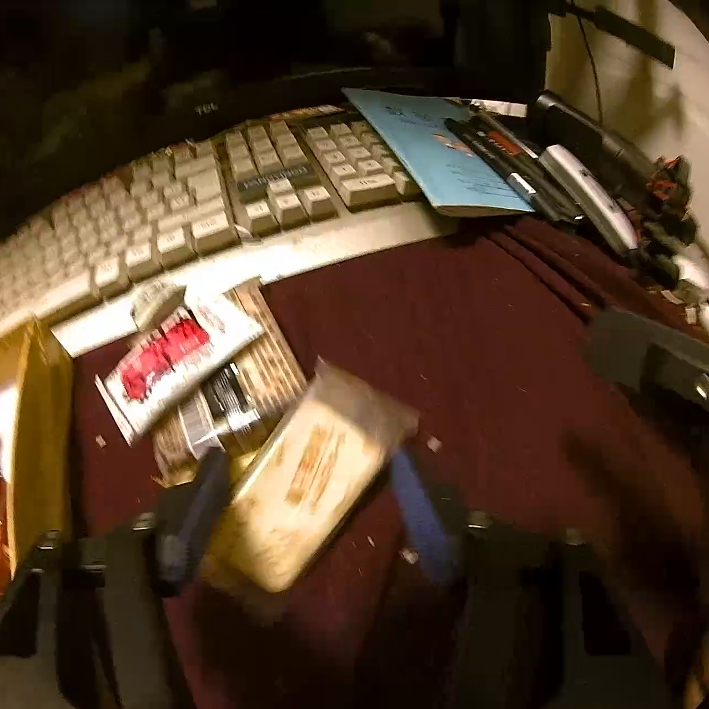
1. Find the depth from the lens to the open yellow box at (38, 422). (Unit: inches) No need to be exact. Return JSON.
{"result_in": 5}
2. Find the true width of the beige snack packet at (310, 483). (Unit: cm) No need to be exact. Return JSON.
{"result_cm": 4}
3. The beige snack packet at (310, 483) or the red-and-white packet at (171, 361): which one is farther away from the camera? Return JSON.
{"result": "red-and-white packet"}
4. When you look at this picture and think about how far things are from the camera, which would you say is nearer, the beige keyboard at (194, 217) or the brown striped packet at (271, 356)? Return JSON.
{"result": "brown striped packet"}
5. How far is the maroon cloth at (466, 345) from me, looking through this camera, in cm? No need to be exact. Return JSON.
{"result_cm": 15}
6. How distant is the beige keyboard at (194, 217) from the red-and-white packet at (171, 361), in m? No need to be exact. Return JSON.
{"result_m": 0.12}
